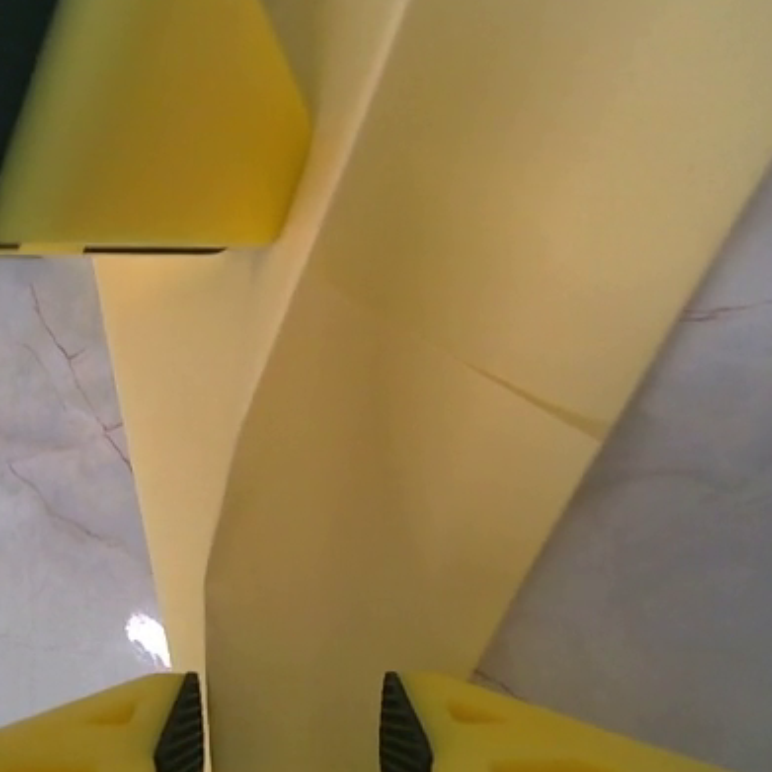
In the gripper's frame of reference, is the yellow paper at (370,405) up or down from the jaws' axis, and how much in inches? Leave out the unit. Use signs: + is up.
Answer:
1
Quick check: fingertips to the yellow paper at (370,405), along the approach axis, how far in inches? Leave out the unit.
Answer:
1
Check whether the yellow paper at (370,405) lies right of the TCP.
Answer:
Yes
